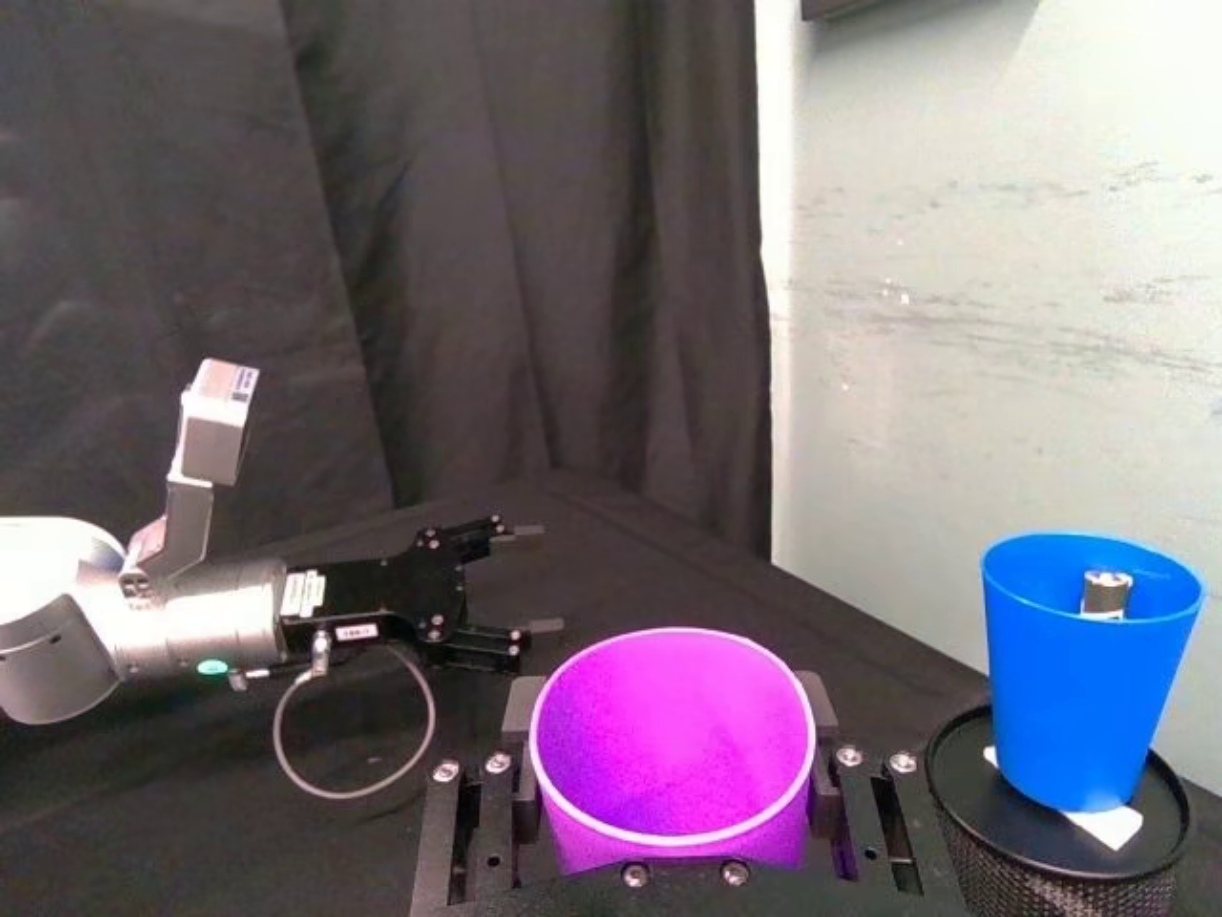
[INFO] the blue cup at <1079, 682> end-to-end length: 9.6 cm
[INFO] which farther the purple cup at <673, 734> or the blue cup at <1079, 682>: The blue cup
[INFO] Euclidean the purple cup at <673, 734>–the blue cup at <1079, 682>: 14.9 cm
